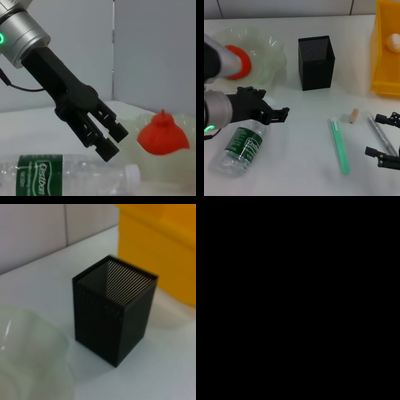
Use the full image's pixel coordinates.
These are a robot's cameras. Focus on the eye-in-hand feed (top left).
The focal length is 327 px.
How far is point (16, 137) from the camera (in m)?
0.681
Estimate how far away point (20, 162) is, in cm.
39.1
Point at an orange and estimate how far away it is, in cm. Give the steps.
Position in the image: (163, 135)
Endpoints: (145, 150), (178, 126)
Size in the image = sqrt((178 - 145)^2 + (150 - 126)^2) = 41 px
Real size ≈ 6.8 cm
Distance from the camera = focal length * real size / size in the image = 327 * 6.8 / 41 = 54.2 cm
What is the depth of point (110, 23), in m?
1.033
